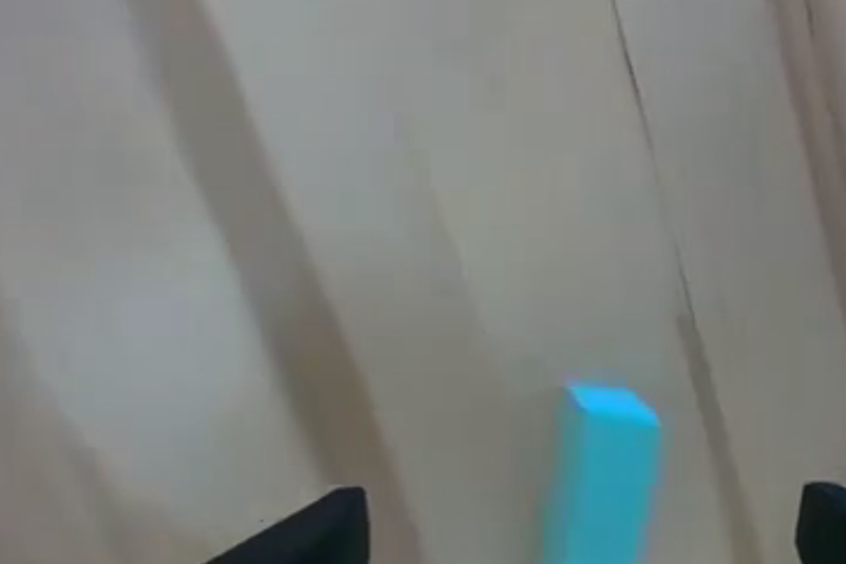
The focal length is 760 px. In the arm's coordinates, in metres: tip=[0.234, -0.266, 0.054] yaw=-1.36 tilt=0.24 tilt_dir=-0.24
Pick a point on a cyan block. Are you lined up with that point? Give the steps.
Cyan block: at (602, 497)
Spot straight below the gripper: (528, 435)
Error right in the picture ≈ 0.012 m
Error up in the picture ≈ -0.008 m
Picture right, in the arm's axes = (cos(yaw), sin(yaw)) = (cos(-1.36), sin(-1.36)) = (0.209, -0.978)
Picture up, in the arm's axes = (-sin(yaw), cos(yaw)) = (0.978, 0.209)
Move = error right × picture right + error up × picture up = 0.012 × (0.209, -0.978) + (-0.008) × (0.978, 0.209) = (-0.005, -0.013) m
Target = tip + move = (0.234, -0.266) + (-0.005, -0.013) = (0.229, -0.279) m
Length of the move = √((-0.005)² + (-0.013)²) = 0.014 m
Lined up (within 0.02 m)? 0.014 < 0.02, so yes
